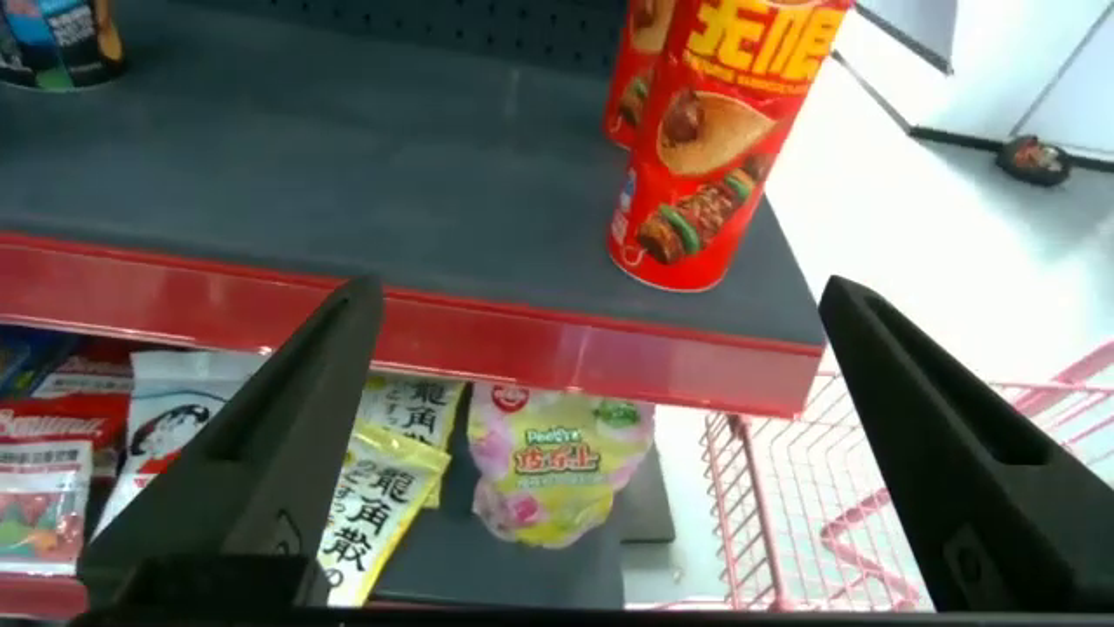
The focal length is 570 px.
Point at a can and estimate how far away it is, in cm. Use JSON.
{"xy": [749, 46], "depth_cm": 20.5}
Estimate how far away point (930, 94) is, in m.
2.967
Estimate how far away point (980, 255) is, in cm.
239.5
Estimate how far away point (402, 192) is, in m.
0.304
